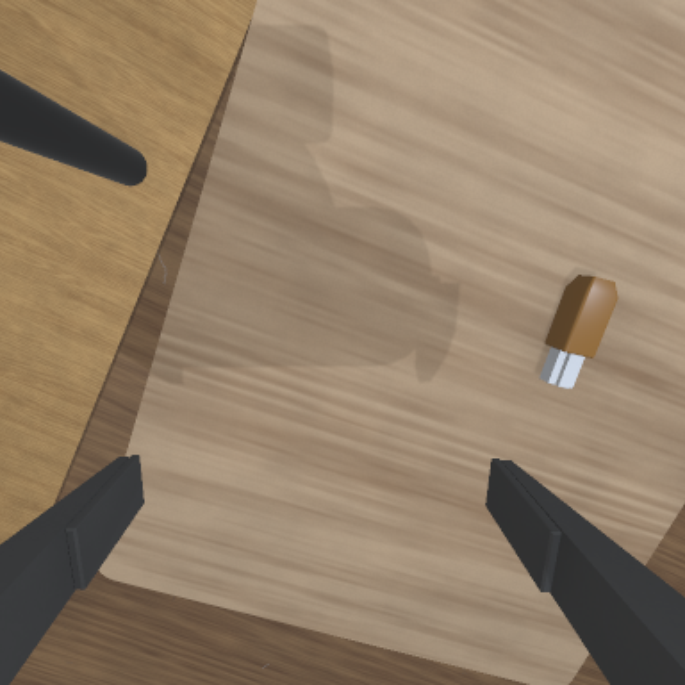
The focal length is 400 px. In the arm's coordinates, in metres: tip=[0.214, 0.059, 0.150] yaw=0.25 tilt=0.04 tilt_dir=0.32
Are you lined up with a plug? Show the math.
Plug: pixel (578, 327)
Where the gripper would land: (311, 398)
Offset right in the image ~ 0.107 m
Offset up in the image ~ 0.036 m
Image right, in the arm's axes = (cos(yaw), sin(yaw)) = (cos(0.25), sin(0.25)) = (0.969, 0.247)
Image up, in the arm's axes = (-sin(yaw), cos(yaw)) = (-0.247, 0.969)
Move = offset right * image right + offset up * image up = 0.107 * (0.969, 0.247) + 0.036 * (-0.247, 0.969) = (0.095, 0.061) m
New position = tip + move = (0.214, 0.059) + (0.095, 0.061) = (0.309, 0.120) m
Distance to move = sqrt(0.095**2 + 0.061**2) = 0.113 m
Lined up (within 0.02 m)? 0.113 >= 0.02, so no
